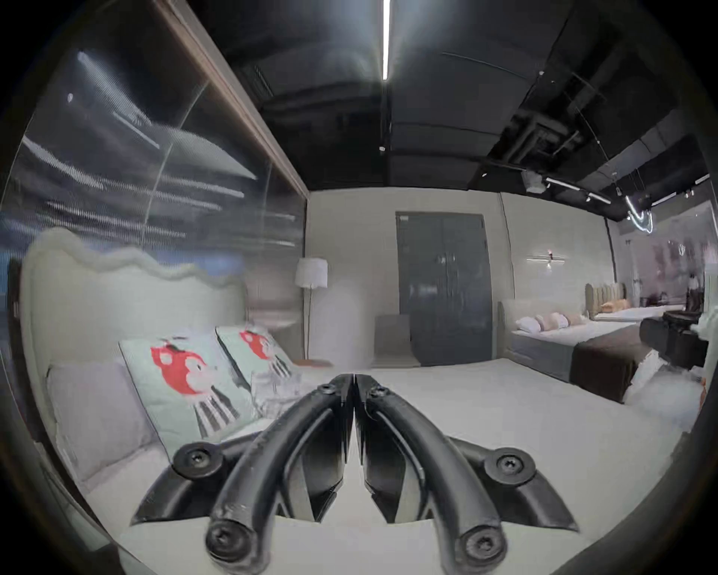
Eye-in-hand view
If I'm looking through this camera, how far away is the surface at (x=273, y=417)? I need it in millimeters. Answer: 658 mm.
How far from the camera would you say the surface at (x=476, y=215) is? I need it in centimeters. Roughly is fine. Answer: 295 cm.
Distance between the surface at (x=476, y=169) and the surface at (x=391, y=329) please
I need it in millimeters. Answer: 2522 mm.
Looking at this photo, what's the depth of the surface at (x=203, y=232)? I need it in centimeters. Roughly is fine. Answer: 112 cm.
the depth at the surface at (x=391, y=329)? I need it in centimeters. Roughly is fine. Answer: 217 cm.
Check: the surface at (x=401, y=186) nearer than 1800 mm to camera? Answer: No.
